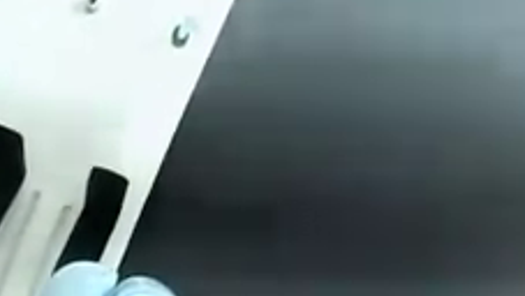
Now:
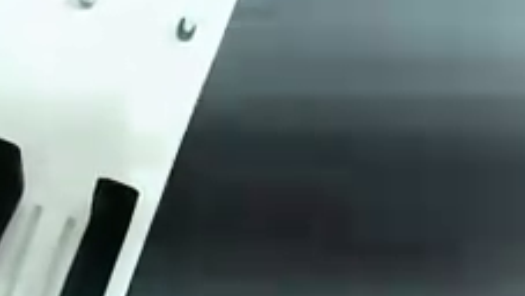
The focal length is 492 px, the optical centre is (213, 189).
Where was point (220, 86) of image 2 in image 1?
[211, 89]
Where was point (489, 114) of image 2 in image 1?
[468, 124]
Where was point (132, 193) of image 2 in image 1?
[123, 181]
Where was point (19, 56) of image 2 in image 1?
[27, 55]
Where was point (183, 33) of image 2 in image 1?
[177, 40]
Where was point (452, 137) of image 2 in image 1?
[430, 145]
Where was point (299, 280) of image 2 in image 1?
[277, 273]
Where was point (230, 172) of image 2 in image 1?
[215, 168]
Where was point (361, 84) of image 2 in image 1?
[344, 92]
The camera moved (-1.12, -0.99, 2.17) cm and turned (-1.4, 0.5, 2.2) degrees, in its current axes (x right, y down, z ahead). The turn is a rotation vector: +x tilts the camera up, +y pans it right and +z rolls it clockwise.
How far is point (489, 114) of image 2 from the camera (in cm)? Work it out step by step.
In image 1: (468, 124)
Lens distortion: too large to triangulate
Depth by eye ≈ 30.4 cm
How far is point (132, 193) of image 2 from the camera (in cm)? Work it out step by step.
In image 1: (123, 181)
Lens distortion: small
Without the rotation = (123, 181) rotated by (1.4, -0.5, -2.2) degrees = (118, 173)
Disparity in y = 173 - 193 = -20 px
Pixels from centre = 173 - 189 = -16 px
Depth = (focal length · move down - pixels from centre · move ahead) / disparity = (492 · (-0.99) - (-16) · 2.17) / (-20) = (-487.08 - (-34.72)) / (-20) = -452.36 / (-20) = 22.6 cm
